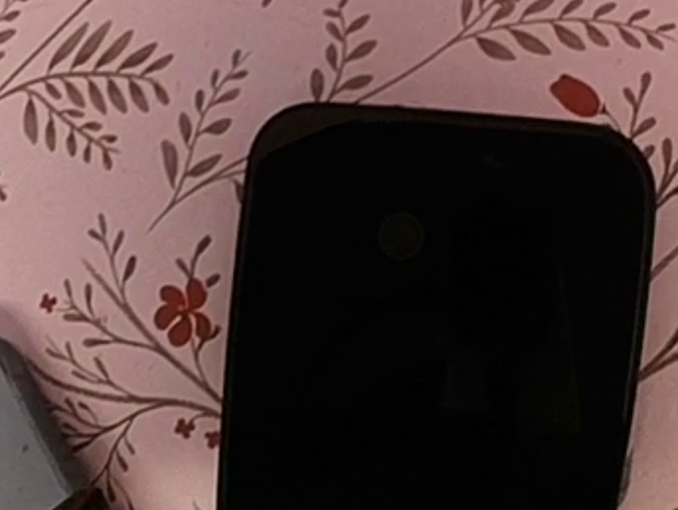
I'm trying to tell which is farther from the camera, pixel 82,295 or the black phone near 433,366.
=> pixel 82,295
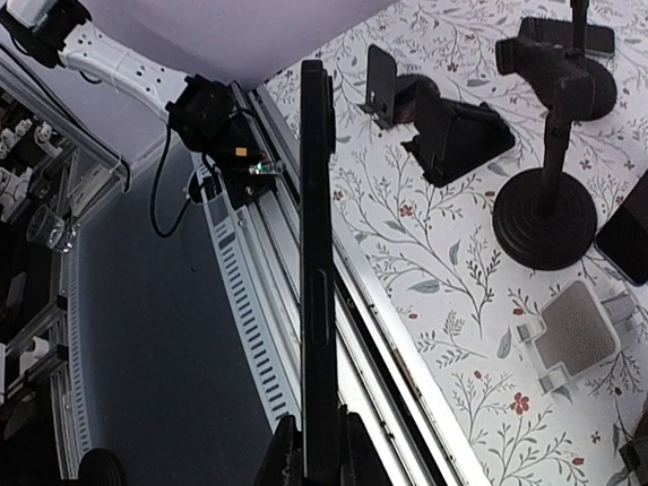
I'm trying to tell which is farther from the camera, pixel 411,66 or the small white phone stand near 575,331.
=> pixel 411,66
